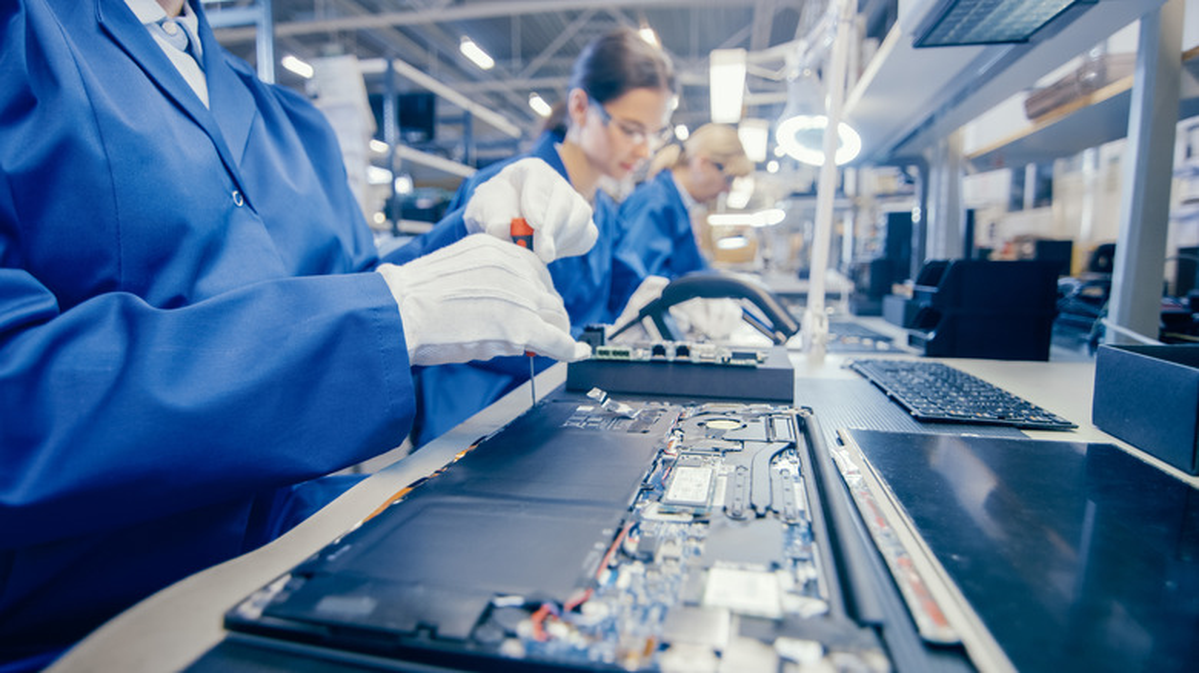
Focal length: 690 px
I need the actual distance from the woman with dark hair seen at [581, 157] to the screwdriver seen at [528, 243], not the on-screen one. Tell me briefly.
Close to 727 mm.
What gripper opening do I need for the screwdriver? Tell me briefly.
Roughly 18 mm.
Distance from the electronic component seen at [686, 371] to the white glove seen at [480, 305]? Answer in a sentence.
That's roughly 197 mm.
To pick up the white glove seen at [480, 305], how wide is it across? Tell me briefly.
95 mm or so.
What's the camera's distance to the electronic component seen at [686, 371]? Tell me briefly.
613 mm or so.
